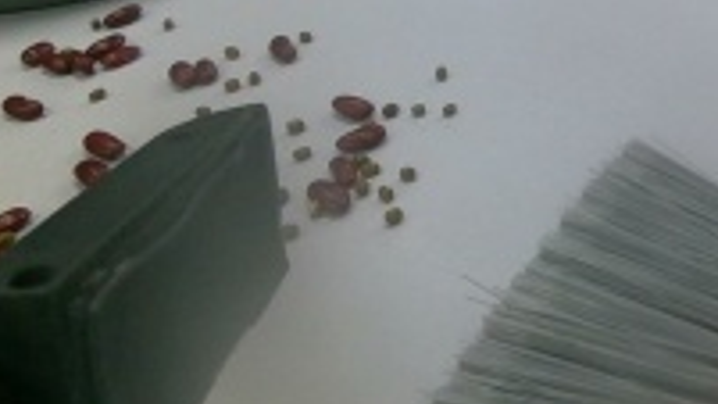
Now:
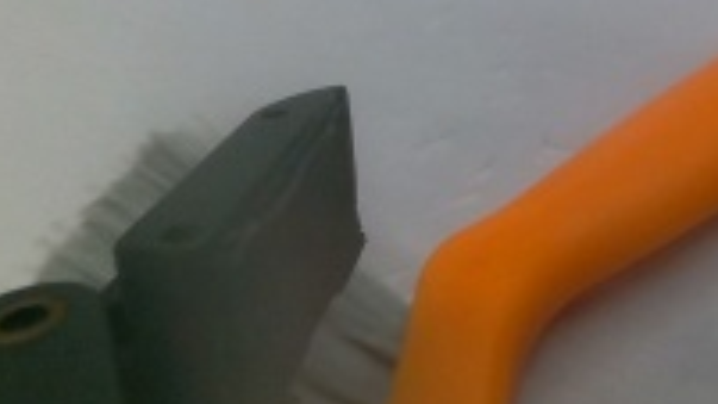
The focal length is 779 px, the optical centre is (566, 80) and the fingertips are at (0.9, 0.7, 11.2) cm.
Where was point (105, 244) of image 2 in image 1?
[612, 192]
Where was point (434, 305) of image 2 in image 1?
out of view
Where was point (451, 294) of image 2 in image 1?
out of view
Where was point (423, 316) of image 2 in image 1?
out of view
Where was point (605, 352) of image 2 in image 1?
out of view
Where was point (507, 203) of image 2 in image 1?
out of view
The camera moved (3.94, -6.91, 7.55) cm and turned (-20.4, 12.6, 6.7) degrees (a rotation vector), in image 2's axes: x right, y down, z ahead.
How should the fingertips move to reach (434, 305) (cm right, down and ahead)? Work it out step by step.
Match in image 1: out of view, so can't triangulate
Estimated depth ~ 11.2 cm
Right of the camera = (x - centre x) * depth / focal length = (434 - 566) * 11.2 / 779 = -1.9 cm
Down from the camera = (y - centre y) * depth / focal length = (305 - 80) * 11.2 / 779 = 3.2 cm
Offset = (right, down, depth) - fingertips = (-1.9, 3.2, 11.2) - (0.9, 0.7, 11.2) = (-2.8, 2.5, 0.0) cm
Between the fingers? no
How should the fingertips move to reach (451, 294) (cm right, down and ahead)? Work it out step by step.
Match in image 1: out of view, so can't triangulate
Estimated depth ~ 10.9 cm
Right of the camera = (x - centre x) * depth / focal length = (451 - 566) * 10.9 / 779 = -1.6 cm
Down from the camera = (y - centre y) * depth / focal length = (294 - 80) * 10.9 / 779 = 3.0 cm
Offset = (right, down, depth) - fingertips = (-1.6, 3.0, 10.9) - (0.9, 0.7, 11.2) = (-2.5, 2.3, -0.3) cm
Between the fingers? no
